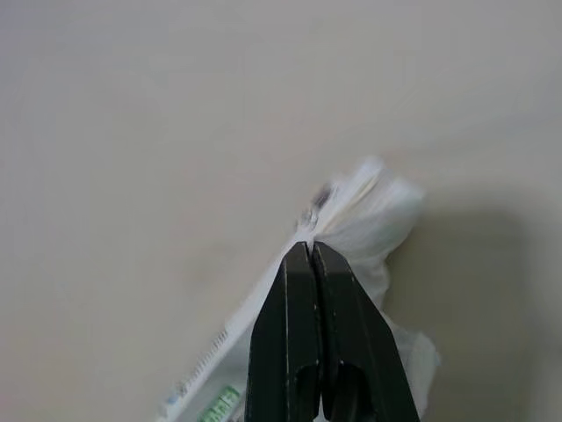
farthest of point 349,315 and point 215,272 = point 215,272
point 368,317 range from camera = 0.071 metres
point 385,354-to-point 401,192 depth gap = 0.040 metres
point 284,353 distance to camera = 0.065 metres
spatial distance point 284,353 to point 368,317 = 0.019 metres
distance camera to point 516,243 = 0.100 metres
